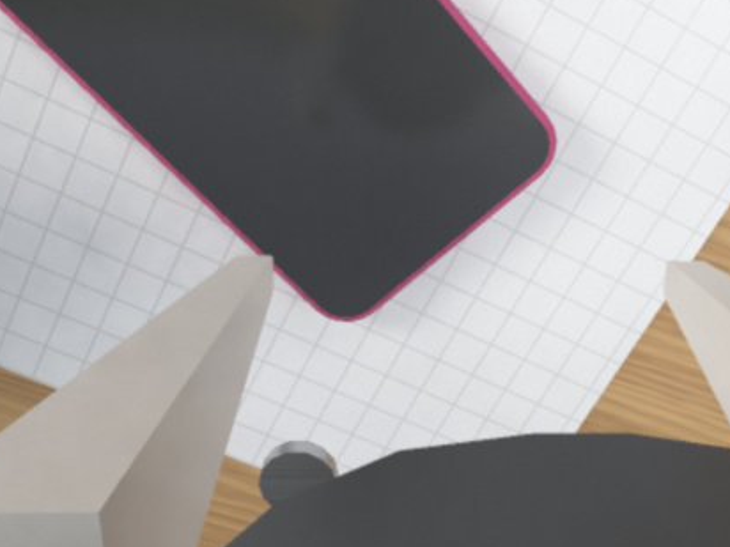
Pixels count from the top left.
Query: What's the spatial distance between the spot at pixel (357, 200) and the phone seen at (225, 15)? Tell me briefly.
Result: They're about 5.1 cm apart.
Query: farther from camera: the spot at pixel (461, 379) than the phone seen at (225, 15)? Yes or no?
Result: yes
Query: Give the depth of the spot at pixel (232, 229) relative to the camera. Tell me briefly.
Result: Roughly 19.4 cm.
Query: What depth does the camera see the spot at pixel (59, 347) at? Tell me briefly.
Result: 21.6 cm from the camera.
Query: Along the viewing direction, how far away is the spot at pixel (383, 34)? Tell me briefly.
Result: Looks like 17.3 cm.
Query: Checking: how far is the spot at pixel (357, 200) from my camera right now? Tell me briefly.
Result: Somewhere near 18.9 cm.
